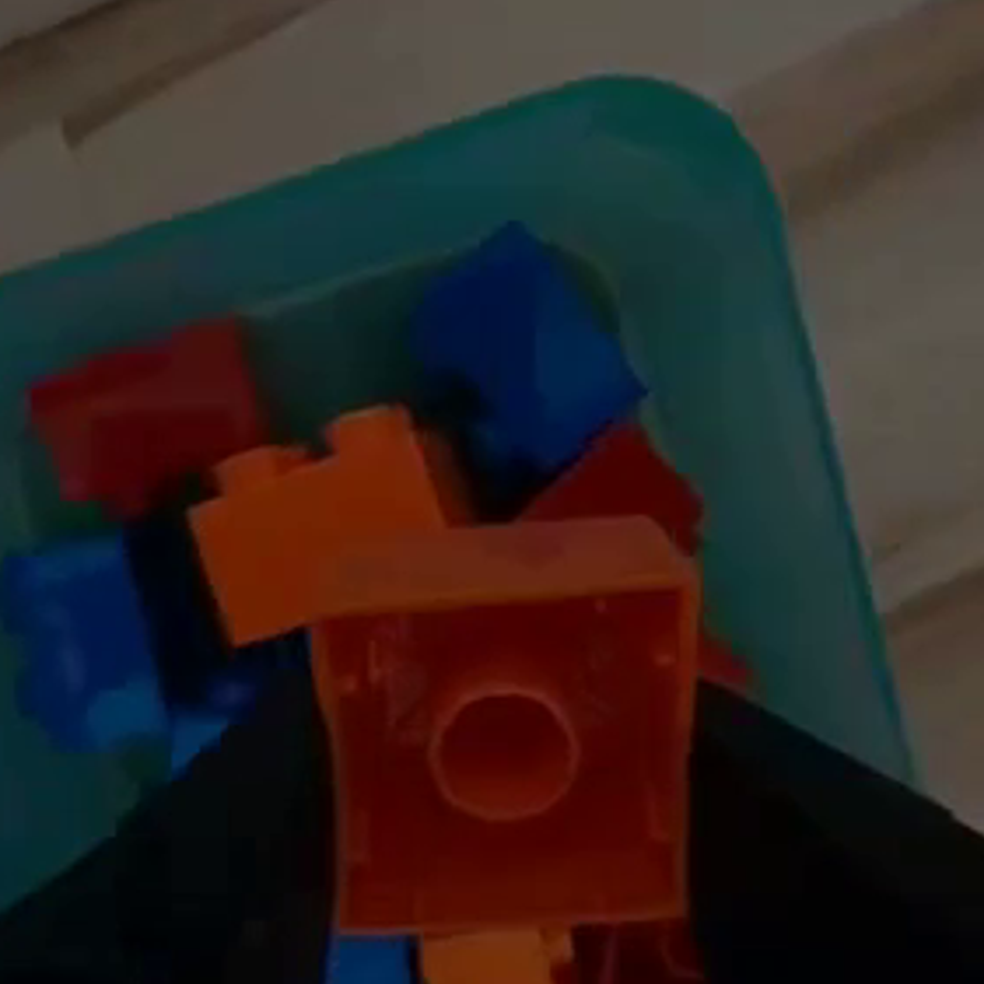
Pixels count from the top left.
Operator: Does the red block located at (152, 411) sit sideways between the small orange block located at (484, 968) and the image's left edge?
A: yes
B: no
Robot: A
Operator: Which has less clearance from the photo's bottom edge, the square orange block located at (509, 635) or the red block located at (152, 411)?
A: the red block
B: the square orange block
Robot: B
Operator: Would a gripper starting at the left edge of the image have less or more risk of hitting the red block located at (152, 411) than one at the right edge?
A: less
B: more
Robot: B
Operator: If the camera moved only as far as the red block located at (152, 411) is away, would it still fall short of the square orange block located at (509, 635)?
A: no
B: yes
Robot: A
